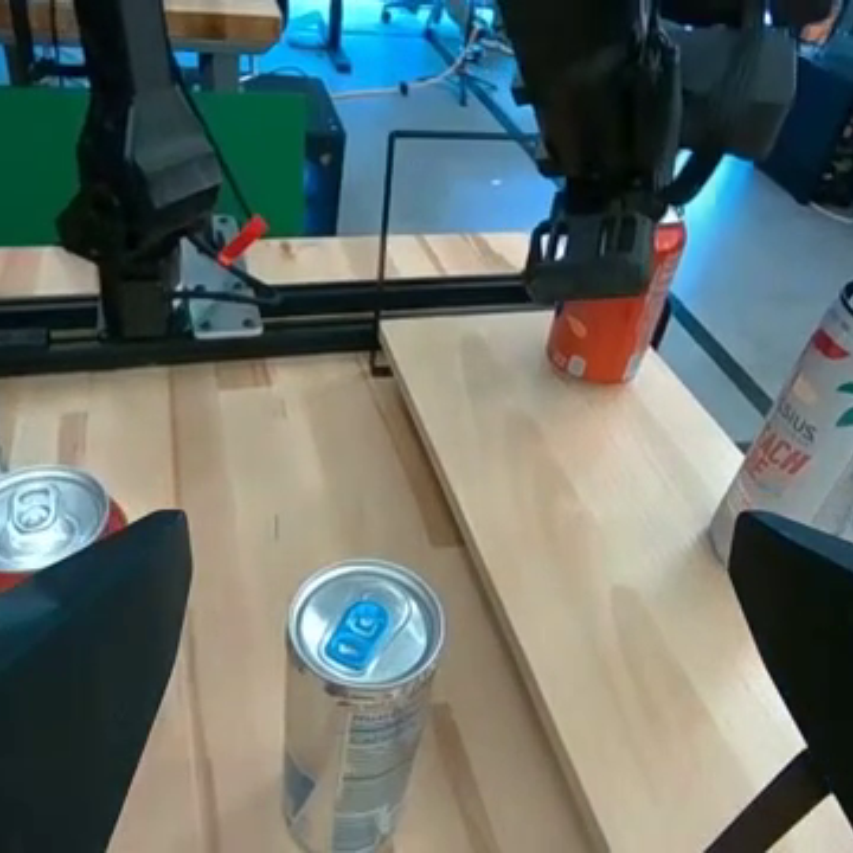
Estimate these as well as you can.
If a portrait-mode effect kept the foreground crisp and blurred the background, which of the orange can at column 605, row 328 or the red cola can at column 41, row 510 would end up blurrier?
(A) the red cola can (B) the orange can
(B) the orange can
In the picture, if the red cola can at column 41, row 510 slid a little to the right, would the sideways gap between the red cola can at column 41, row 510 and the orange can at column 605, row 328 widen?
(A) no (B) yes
(A) no
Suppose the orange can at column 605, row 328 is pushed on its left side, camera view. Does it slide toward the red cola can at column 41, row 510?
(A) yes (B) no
(B) no
